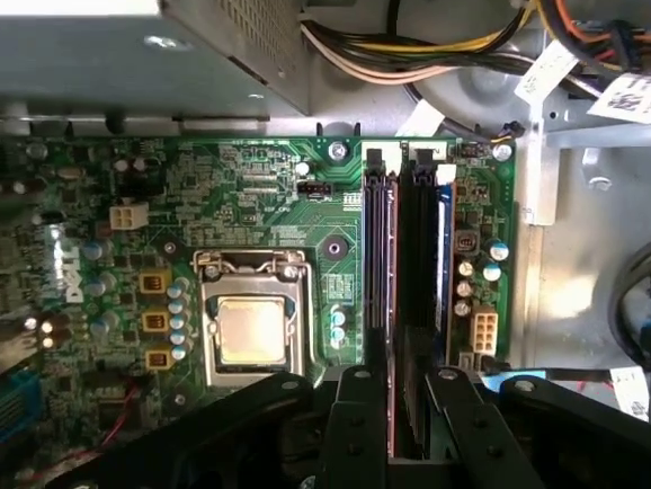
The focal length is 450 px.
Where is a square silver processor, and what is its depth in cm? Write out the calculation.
Position in the image: (251, 320)
Opposite edges: (251, 296), (251, 364)
Apparent size = 364 - 296 = 68 px
Physical size ~ 3.3 cm
Depth = focal length * physical size / apparent size = 450 * 3.3 / 68 = 21.8 cm
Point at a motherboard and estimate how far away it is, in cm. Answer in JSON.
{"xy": [178, 269], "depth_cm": 20.3}
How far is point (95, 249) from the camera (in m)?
0.198
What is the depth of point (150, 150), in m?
0.196
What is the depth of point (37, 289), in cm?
20.6
